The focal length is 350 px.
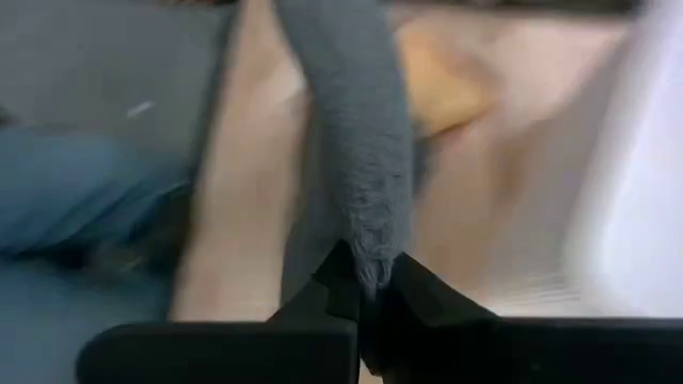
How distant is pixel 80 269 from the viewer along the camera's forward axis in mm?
420

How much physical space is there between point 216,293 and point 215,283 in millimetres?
12

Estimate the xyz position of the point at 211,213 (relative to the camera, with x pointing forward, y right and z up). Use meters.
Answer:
(0.429, -0.159, -0.026)

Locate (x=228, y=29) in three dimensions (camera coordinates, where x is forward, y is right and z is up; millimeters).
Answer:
(543, -175, 259)

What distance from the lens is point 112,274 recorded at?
406 millimetres

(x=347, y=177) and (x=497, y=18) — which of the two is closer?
(x=347, y=177)

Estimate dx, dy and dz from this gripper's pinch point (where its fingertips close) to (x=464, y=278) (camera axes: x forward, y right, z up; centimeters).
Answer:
(31.0, 14.1, -8.6)

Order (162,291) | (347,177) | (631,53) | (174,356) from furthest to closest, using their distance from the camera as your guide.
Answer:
(162,291) → (631,53) → (347,177) → (174,356)

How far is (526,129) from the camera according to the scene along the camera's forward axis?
508 mm

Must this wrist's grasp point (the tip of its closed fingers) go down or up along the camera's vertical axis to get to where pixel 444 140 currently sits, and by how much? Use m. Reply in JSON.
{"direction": "up", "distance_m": 0.094}

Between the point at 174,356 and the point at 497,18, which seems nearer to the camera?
the point at 174,356

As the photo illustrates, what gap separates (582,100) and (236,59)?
0.463 meters

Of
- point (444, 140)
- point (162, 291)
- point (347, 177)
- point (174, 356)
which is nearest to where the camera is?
point (174, 356)

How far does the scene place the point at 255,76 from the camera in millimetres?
513

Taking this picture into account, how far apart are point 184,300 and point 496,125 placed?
1.567 ft

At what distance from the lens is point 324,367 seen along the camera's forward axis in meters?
0.035

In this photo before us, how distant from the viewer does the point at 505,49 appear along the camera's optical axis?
1.851 feet

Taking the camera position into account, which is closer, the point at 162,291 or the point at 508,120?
the point at 162,291

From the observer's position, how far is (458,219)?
448mm

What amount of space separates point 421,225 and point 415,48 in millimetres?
289

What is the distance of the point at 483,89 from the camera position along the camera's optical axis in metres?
0.530

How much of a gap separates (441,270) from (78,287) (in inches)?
17.36

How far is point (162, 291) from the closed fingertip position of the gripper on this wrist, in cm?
36.5

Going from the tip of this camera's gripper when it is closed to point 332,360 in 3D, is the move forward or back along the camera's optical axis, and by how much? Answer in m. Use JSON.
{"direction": "back", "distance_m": 0.075}

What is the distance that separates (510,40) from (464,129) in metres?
0.208

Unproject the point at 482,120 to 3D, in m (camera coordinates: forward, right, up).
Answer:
(0.508, 0.211, 0.108)

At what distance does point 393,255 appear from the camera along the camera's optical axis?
8.4cm
